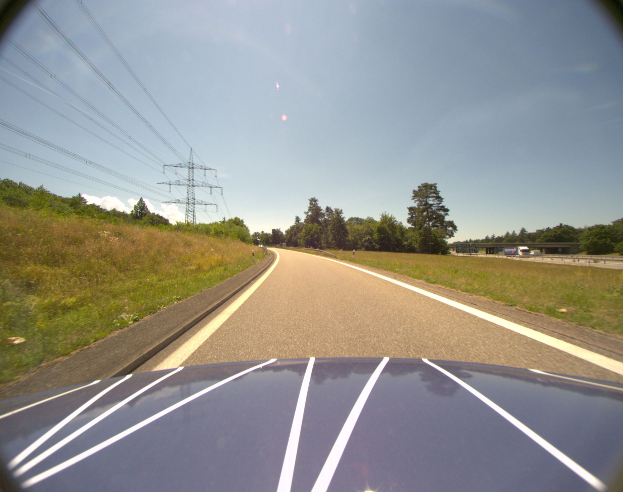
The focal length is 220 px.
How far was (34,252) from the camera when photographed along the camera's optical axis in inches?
235

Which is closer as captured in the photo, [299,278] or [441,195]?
[299,278]

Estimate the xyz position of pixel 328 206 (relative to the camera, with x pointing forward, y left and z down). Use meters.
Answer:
(72.23, -5.30, -13.90)

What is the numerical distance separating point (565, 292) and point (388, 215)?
2062 inches

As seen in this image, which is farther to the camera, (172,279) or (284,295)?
(172,279)

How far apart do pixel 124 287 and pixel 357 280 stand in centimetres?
840

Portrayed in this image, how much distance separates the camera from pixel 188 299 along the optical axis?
635 cm

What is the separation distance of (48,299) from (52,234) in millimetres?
4021

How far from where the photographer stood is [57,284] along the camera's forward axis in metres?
5.78

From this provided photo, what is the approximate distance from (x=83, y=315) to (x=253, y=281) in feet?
19.5

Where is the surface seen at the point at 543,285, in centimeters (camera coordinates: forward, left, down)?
(714, -753, 122)

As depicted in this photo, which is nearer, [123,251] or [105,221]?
[123,251]

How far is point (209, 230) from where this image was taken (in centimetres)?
4525

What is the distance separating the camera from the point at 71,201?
7426 cm

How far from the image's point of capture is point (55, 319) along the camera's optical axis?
468cm

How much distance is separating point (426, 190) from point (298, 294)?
173 feet

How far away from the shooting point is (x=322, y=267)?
1499cm

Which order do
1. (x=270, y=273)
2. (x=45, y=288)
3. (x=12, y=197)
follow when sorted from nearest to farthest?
1. (x=45, y=288)
2. (x=270, y=273)
3. (x=12, y=197)

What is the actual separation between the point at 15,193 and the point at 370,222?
81745 millimetres

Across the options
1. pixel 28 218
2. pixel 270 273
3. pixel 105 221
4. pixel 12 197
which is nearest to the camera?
pixel 28 218

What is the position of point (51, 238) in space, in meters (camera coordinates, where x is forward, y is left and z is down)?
(7.15, 8.52, -0.31)

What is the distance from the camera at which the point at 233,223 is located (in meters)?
65.5

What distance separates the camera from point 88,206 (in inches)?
3137
